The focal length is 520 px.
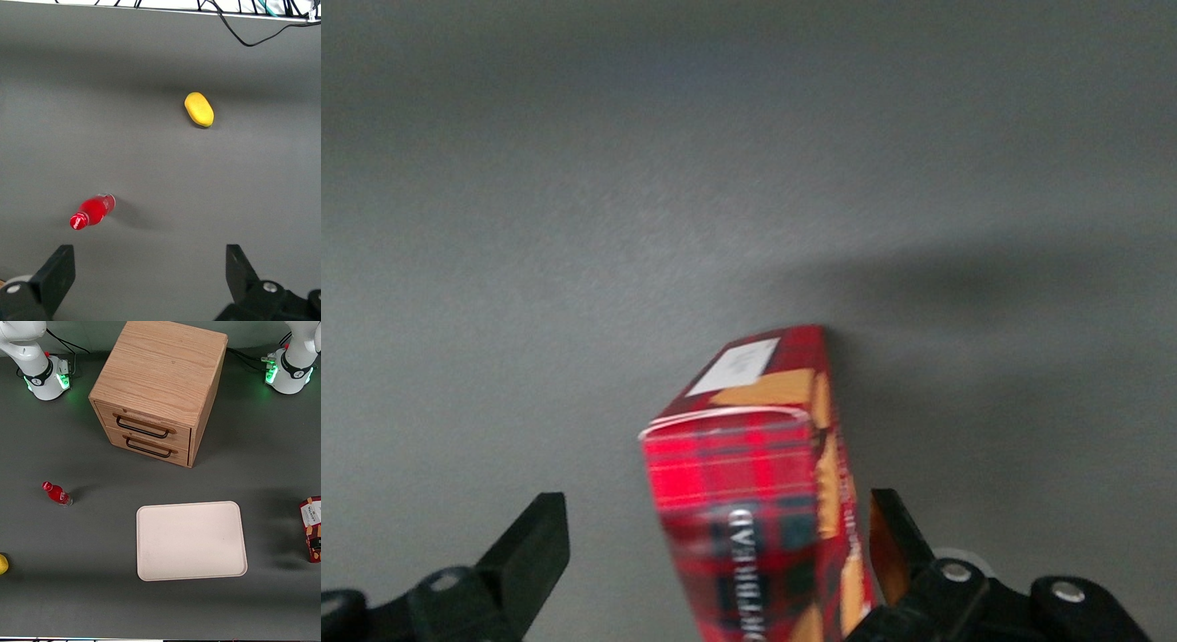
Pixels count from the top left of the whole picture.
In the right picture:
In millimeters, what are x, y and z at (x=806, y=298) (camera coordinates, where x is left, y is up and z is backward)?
(-23, 12, -223)

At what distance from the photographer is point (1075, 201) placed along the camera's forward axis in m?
0.20

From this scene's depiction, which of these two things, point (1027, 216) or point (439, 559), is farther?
point (439, 559)

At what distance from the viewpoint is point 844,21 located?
0.20 meters

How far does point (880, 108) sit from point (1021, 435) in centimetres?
15.0

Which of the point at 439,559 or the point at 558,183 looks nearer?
the point at 558,183

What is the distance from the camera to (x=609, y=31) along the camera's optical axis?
215 millimetres

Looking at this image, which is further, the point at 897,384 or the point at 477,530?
the point at 477,530

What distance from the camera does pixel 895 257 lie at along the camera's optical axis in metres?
0.22

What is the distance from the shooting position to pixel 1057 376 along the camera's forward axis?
0.710 ft

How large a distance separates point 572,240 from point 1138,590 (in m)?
0.29

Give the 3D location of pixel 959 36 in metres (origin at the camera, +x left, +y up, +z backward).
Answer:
(-0.081, 0.114, -0.201)

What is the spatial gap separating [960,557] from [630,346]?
17.7 centimetres

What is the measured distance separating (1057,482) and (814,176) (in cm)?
16.8

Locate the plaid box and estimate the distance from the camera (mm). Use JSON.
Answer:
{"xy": [748, 495], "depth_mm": 121}

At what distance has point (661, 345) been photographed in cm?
23.4

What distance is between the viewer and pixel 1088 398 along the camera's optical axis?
216 millimetres

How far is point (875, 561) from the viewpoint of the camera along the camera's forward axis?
0.14m
